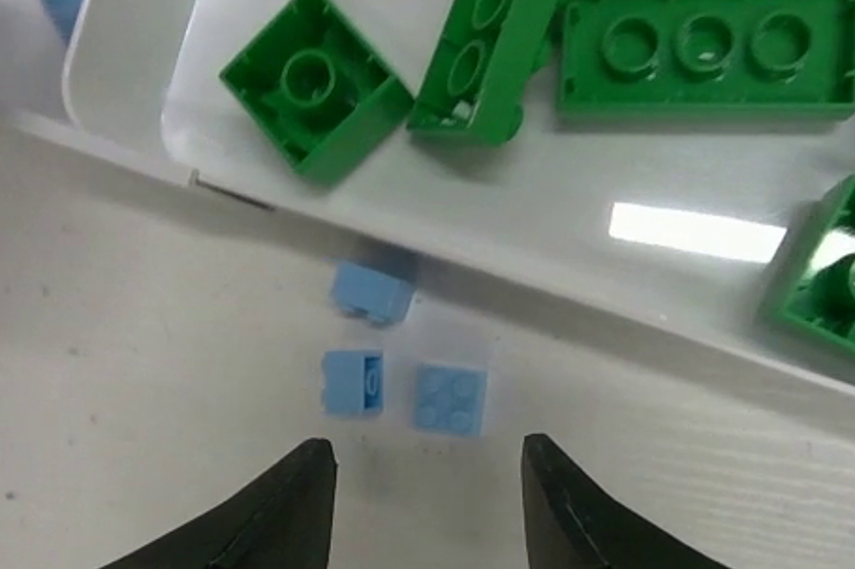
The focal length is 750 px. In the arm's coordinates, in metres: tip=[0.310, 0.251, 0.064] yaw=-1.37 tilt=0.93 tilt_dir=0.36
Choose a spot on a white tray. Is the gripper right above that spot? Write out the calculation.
White tray: at (656, 224)
Spot straight below the gripper: (460, 440)
Offset right in the picture ≈ 0.047 m
Offset up in the picture ≈ 0.052 m
Picture right, in the arm's axes = (cos(yaw), sin(yaw)) = (cos(-1.37), sin(-1.37)) = (0.199, -0.980)
Picture up, in the arm's axes = (-sin(yaw), cos(yaw)) = (0.980, 0.199)
Move = offset right × picture right + offset up × picture up = 0.047 × (0.199, -0.980) + 0.052 × (0.980, 0.199) = (0.060, -0.036) m
Goal = tip + move = (0.310, 0.251) + (0.060, -0.036) = (0.370, 0.215) m
Distance to move = √(0.060² + (-0.036)²) = 0.070 m
Lined up (within 0.02 m)? 0.070 ≥ 0.02, so no
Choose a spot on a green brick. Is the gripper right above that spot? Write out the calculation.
Green brick: at (312, 83)
Spot straight below the gripper: (460, 440)
Offset right in the picture ≈ -0.032 m
Offset up in the picture ≈ 0.085 m
Picture right, in the arm's axes = (cos(yaw), sin(yaw)) = (cos(-1.37), sin(-1.37)) = (0.199, -0.980)
Picture up, in the arm's axes = (-sin(yaw), cos(yaw)) = (0.980, 0.199)
Move = offset right × picture right + offset up × picture up = -0.032 × (0.199, -0.980) + 0.085 × (0.980, 0.199) = (0.077, 0.048) m
Goal = tip + move = (0.310, 0.251) + (0.077, 0.048) = (0.387, 0.299) m
Distance to move = √(0.077² + 0.048²) = 0.091 m
Lined up (within 0.02 m)? 0.091 ≥ 0.02, so no
